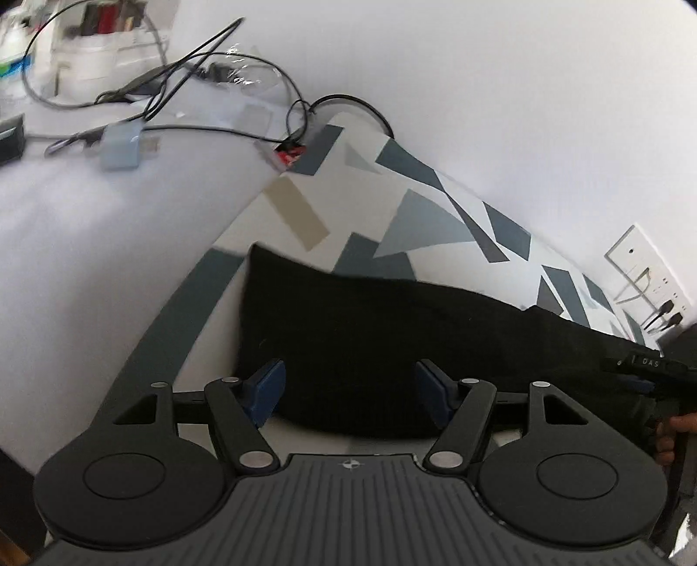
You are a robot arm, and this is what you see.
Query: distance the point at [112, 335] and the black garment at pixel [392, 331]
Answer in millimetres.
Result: approximately 175 mm
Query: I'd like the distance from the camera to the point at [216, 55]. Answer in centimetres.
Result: approximately 38.0 cm
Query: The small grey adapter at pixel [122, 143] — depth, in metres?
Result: approximately 0.175 m
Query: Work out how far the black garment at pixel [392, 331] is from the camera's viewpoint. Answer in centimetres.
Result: approximately 22.2 cm
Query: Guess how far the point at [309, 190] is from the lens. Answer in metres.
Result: approximately 0.316 m
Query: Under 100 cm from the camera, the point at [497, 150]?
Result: yes
